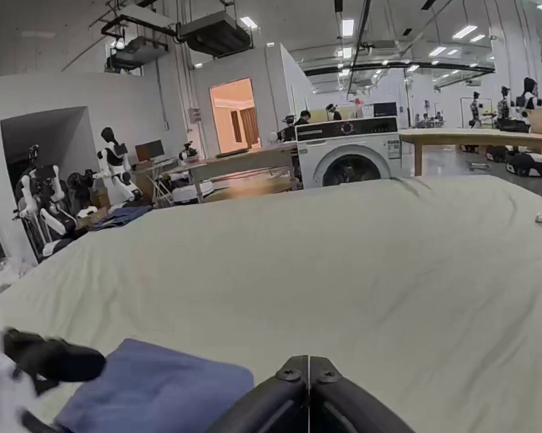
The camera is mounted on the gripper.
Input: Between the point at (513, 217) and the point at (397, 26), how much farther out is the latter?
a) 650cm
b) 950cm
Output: a) 650cm
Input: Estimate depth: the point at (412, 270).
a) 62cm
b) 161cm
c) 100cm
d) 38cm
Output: d) 38cm
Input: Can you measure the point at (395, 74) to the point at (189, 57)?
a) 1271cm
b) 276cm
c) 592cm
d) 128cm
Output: c) 592cm
